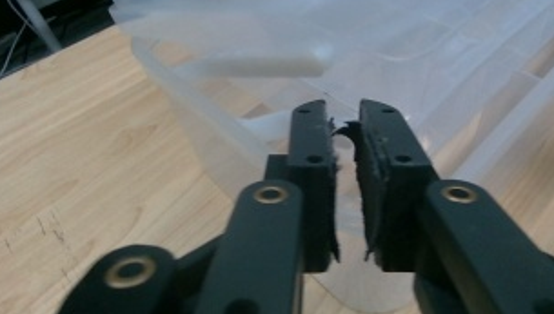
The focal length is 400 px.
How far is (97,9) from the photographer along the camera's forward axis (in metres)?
1.920

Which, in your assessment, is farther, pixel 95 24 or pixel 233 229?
pixel 95 24

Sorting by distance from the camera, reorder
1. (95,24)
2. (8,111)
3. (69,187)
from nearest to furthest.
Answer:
(69,187)
(8,111)
(95,24)

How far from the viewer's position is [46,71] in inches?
15.61

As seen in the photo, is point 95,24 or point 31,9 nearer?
point 31,9

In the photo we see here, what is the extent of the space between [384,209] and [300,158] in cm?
2.1

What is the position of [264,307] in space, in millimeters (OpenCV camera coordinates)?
(-1, 20, 53)

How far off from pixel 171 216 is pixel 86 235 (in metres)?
0.054

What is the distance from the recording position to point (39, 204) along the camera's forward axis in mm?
285

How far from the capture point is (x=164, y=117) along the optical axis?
1.060 ft

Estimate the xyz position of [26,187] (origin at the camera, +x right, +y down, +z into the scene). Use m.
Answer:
(-0.177, 0.021, 0.298)

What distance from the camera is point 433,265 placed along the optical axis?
0.074 m

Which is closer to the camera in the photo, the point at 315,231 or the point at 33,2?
the point at 315,231

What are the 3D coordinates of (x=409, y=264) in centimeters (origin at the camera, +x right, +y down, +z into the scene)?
(2.9, 2.3, 8.4)

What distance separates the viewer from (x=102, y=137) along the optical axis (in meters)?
0.320

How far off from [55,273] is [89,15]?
76.69 inches

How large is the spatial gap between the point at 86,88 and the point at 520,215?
0.358 metres

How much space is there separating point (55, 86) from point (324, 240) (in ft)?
1.216

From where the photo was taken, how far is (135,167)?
11.48 inches

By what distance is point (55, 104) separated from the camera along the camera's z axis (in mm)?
359

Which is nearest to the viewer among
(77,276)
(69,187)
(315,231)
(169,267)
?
(169,267)

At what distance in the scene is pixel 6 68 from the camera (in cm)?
166.5

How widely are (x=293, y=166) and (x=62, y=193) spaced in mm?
254
